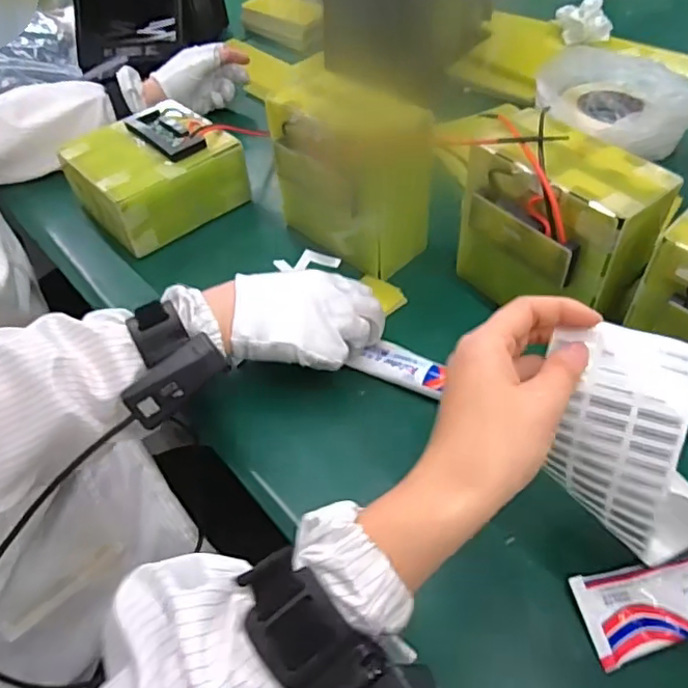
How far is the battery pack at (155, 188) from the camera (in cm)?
63.7
